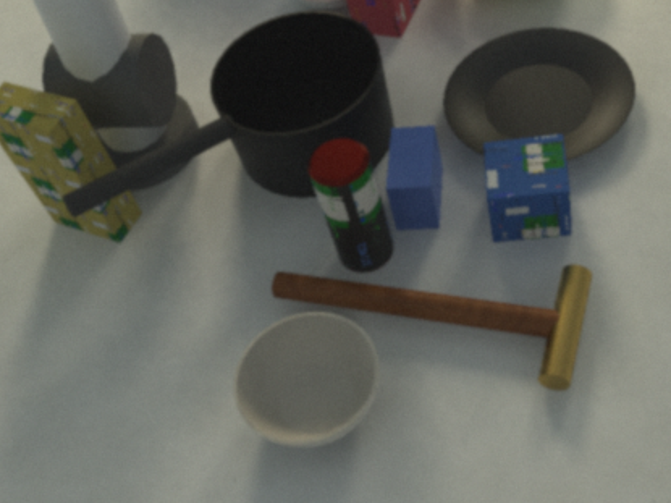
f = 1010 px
Input: The pot at 277,96 is how far from the camera? Use centimeters. Digits only.
Output: 110.1
Input: From where this photo was taken, how far away is the point at 68,251? Use centimeters. Digits only.
Output: 103.6
Input: Which is the far one, the point at 113,193 or the point at 193,105?
Output: point at 193,105
Input: What's the length of the vector from the point at 68,251 to the pot at 277,96? Use centimeters. Digits only.
Output: 27.4
